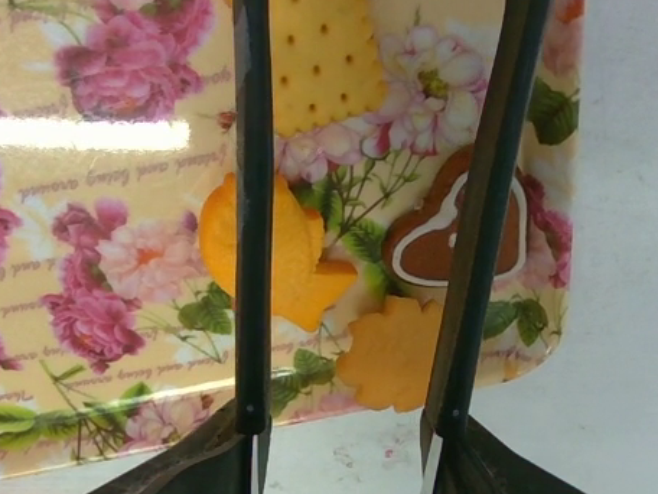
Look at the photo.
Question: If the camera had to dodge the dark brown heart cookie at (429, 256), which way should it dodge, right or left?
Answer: left

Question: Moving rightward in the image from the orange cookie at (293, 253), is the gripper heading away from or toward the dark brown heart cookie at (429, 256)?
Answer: toward

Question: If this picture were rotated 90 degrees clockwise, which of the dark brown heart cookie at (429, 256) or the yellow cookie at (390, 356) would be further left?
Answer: the yellow cookie

